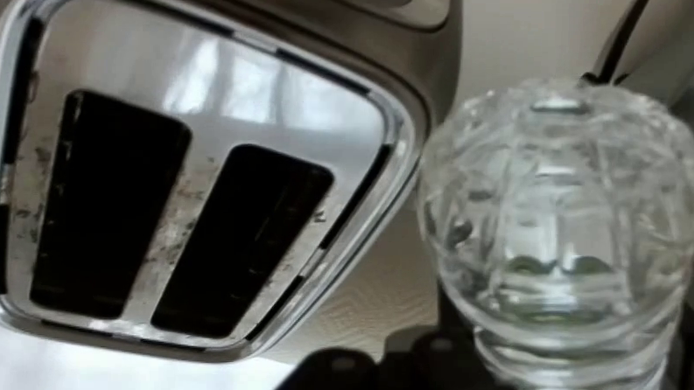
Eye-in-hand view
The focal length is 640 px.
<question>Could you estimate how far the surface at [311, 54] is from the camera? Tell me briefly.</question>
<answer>Estimated at 7.5 inches.</answer>
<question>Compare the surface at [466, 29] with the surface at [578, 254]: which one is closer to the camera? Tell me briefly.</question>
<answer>Looks like the surface at [578, 254].</answer>
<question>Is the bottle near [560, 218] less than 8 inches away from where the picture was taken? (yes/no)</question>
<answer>Yes.</answer>
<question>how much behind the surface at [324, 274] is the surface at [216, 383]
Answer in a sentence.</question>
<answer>The surface at [216, 383] is 14.3 inches farther back.</answer>
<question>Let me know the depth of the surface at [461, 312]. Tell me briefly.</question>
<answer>5.5 inches from the camera.</answer>
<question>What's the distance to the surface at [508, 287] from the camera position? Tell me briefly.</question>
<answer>Roughly 5.5 inches from the viewpoint.</answer>
